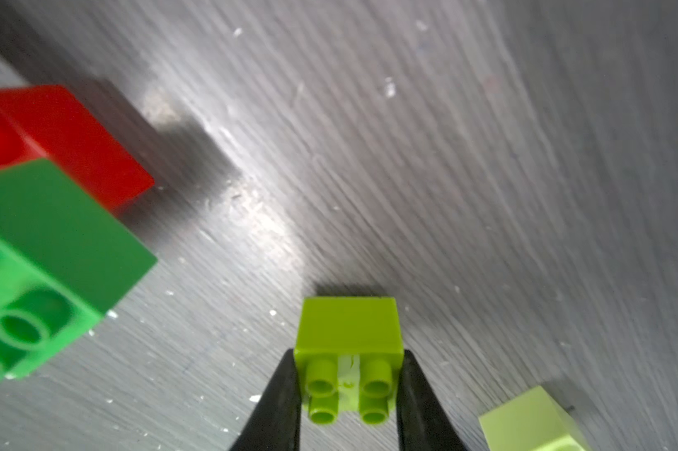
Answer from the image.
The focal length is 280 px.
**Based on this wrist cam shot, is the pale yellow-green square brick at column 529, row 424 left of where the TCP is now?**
No.

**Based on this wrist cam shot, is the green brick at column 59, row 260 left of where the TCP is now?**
Yes.

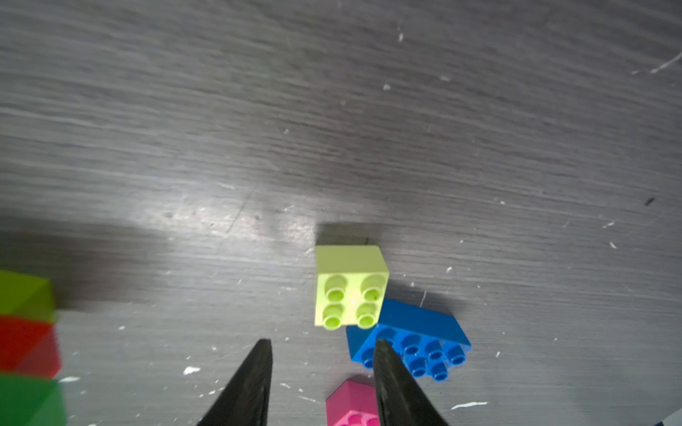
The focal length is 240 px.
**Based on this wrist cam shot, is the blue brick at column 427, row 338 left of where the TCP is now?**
No.

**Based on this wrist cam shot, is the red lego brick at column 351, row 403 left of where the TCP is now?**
No.

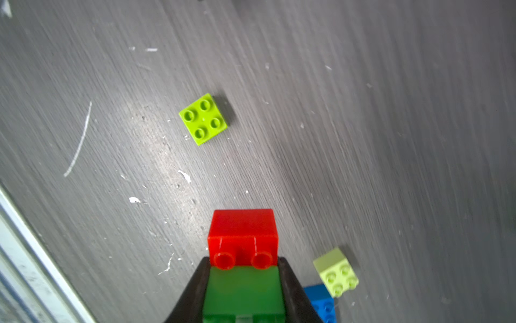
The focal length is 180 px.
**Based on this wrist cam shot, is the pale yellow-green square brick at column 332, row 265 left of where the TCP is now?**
No.

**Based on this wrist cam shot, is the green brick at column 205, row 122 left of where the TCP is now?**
Yes.

